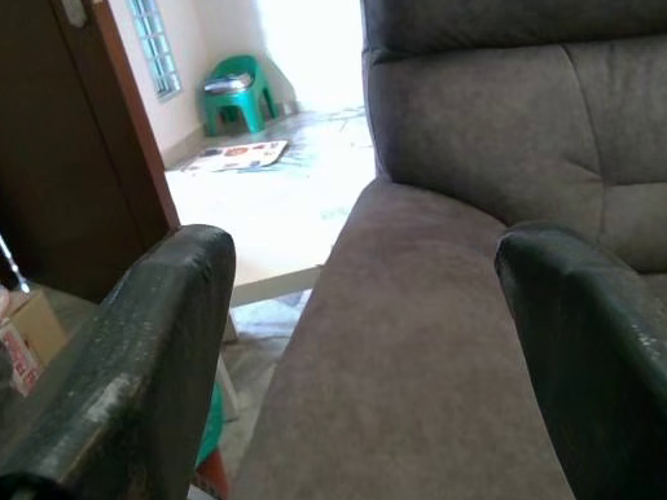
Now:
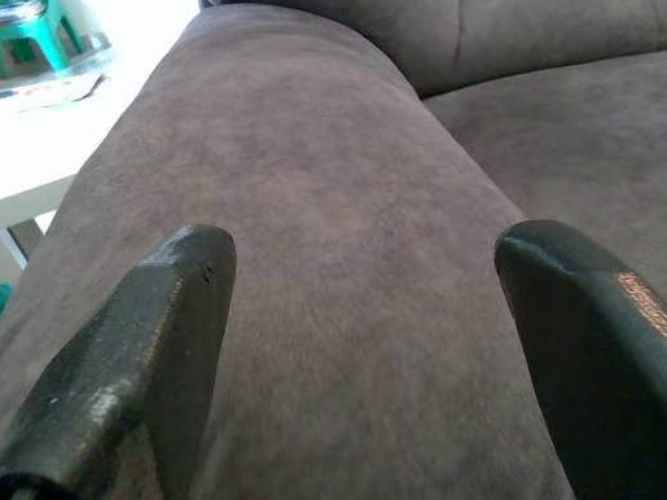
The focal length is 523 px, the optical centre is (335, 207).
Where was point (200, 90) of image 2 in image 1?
[361, 327]
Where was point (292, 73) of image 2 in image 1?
[429, 319]
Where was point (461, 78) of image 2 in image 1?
hidden
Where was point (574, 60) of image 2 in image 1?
out of view
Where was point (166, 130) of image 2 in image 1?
[333, 377]
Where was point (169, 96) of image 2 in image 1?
[339, 326]
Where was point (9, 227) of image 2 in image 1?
hidden
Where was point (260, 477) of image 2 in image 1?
out of view
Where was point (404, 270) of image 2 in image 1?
out of view
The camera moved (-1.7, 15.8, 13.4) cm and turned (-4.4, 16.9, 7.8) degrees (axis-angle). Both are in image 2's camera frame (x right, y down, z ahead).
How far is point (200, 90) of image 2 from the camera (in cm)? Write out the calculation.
Match in image 1: (361, 327)
Lens distortion: small
With the camera's turn undone = (361, 327) rotated by (4.4, -16.9, -7.8) degrees = (219, 294)
Parallax in y = 294 - 90 = 204 px
Pixels from centre = 294 - 207 = 87 px
Depth = (focal length * move down - pixels from centre * move ahead) / parallax = (523 * 15.8 - 87 * 13.4) / 204 = (8263.4 - 1165.8) / 204 = 7097.6 / 204 = 34.8 cm
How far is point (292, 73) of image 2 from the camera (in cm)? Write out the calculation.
Match in image 1: (429, 319)
Lens distortion: small
With the camera's turn undone = (429, 319) rotated by (4.4, -16.9, -7.8) degrees = (285, 273)
Parallax in y = 273 - 73 = 200 px
Pixels from centre = 273 - 207 = 66 px
Depth = (focal length * move down - pixels from centre * move ahead) / parallax = (523 * 15.8 - 66 * 13.4) / 200 = (8263.4 - 884.4) / 200 = 7379 / 200 = 36.9 cm
